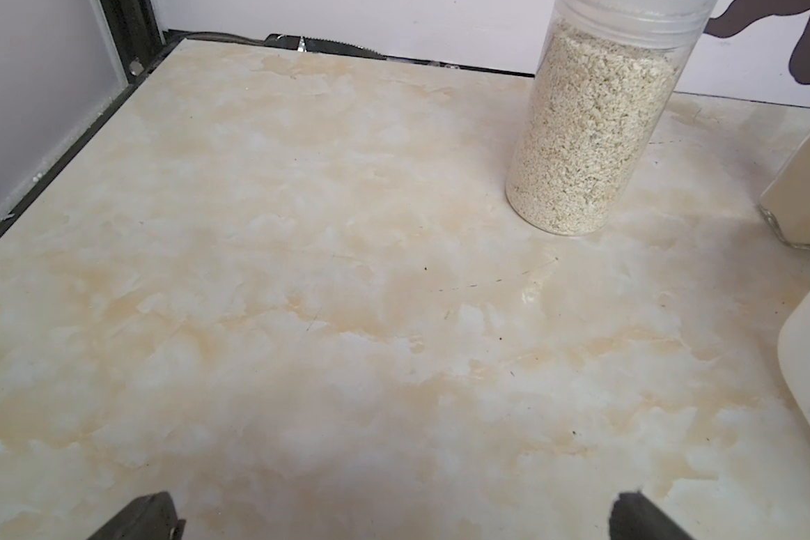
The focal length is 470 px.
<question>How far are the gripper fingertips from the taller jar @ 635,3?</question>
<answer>0.201 meters.</answer>
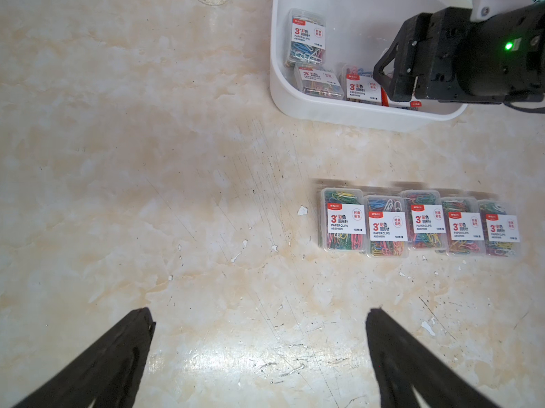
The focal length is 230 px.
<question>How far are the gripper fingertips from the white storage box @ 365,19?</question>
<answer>0.391 meters.</answer>
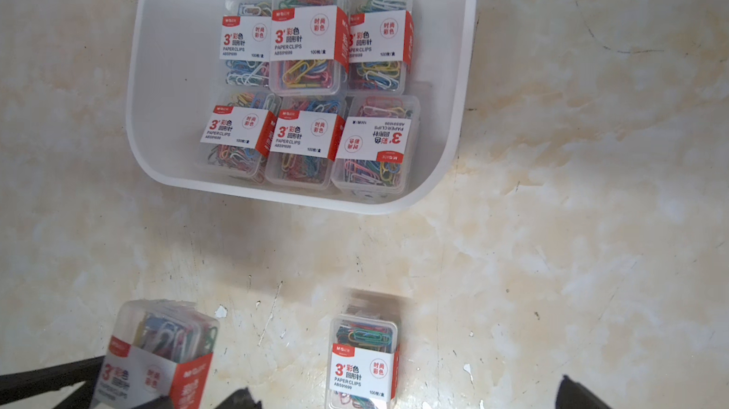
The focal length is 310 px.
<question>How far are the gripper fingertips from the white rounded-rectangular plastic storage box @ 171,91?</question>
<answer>0.300 meters.</answer>
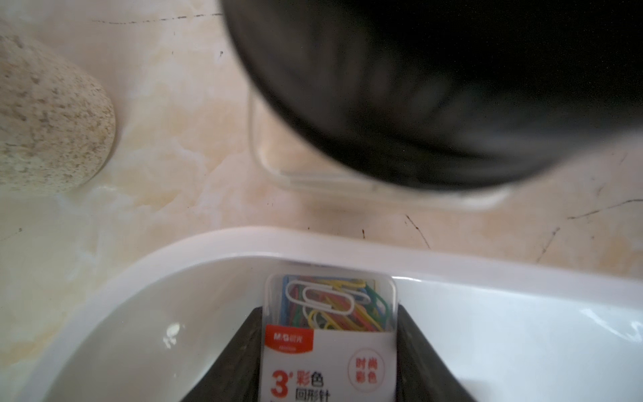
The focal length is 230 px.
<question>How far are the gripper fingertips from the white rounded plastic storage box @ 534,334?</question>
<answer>0.093 meters.</answer>
